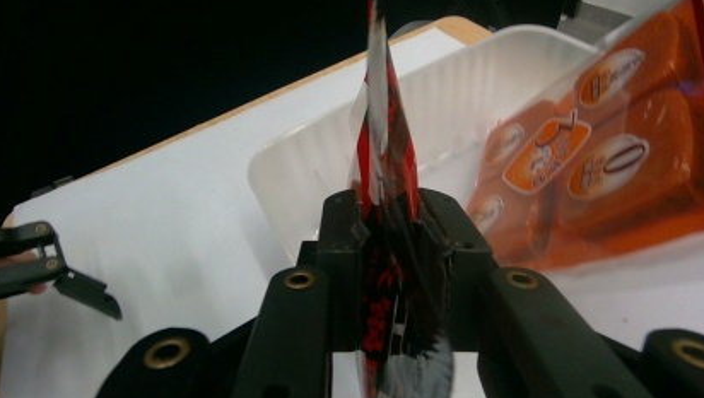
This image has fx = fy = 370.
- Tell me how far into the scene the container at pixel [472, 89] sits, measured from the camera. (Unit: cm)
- About 29 centimeters.
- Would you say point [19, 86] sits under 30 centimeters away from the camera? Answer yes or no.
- No.
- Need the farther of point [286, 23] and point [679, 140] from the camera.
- Point [286, 23].
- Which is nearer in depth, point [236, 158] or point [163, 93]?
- Point [236, 158].
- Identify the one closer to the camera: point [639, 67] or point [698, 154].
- Point [698, 154].
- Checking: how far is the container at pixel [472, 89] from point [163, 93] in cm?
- About 89 centimeters.
